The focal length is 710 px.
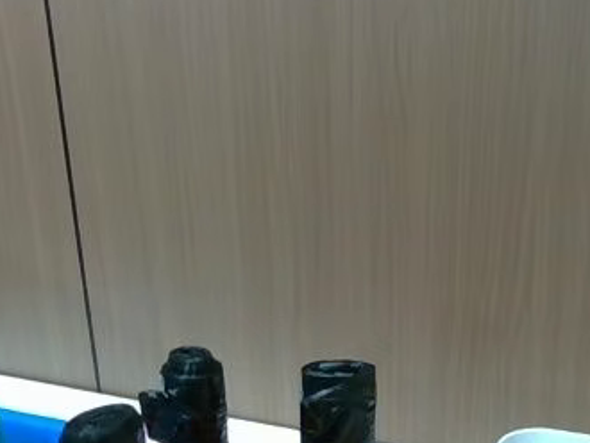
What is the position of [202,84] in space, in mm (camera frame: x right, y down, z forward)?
(-77, -117, 633)

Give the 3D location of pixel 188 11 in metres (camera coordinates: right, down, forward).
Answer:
(-0.087, -0.176, 0.624)

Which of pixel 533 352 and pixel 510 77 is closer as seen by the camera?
pixel 510 77

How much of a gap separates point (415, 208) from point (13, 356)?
19.35 inches

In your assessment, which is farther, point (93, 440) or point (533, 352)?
point (533, 352)

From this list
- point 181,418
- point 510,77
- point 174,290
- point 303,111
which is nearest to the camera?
point 181,418

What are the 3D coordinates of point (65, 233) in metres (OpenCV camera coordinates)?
(-0.225, 0.013, 0.735)

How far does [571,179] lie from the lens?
0.51m

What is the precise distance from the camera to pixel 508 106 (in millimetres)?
524

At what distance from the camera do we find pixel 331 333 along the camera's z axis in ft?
2.08

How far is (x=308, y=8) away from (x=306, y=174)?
0.437ft

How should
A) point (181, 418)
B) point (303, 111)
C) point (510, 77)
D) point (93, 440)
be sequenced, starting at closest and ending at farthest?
point (93, 440), point (181, 418), point (510, 77), point (303, 111)

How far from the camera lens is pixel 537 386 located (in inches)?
22.07

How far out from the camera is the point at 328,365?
0.43 meters

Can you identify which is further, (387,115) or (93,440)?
(387,115)

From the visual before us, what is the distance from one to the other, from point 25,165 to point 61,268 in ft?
0.35

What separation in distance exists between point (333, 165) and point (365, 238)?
0.07 metres

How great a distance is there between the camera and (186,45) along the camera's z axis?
632 millimetres

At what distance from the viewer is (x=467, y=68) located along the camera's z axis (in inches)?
20.92

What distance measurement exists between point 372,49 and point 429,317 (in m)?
0.22

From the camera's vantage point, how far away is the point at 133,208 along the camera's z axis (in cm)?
69.4

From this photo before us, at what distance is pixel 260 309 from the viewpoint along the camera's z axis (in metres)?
0.66

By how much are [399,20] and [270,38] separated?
4.37 inches
